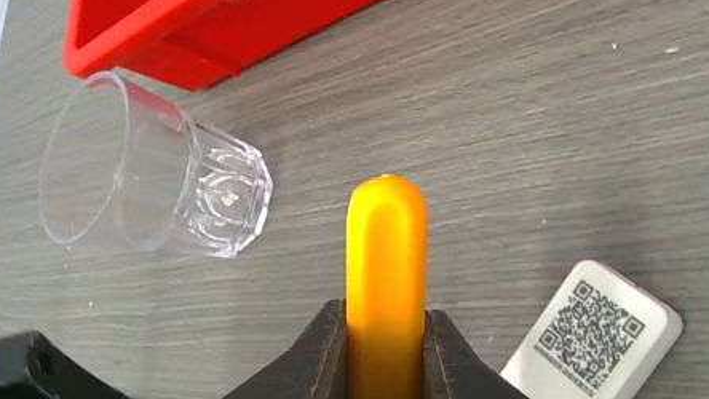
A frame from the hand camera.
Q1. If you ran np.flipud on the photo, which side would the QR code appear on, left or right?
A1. right

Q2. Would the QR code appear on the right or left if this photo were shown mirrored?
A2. left

